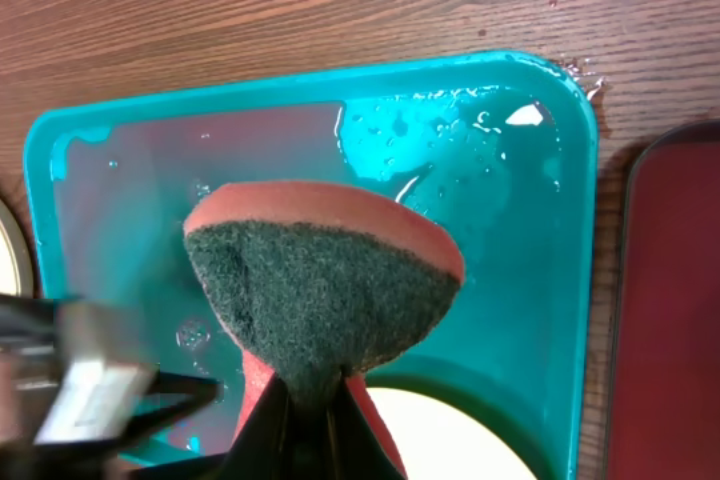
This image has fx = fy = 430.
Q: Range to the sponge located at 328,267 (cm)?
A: 8.3 cm
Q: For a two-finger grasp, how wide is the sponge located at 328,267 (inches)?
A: 1.7 in
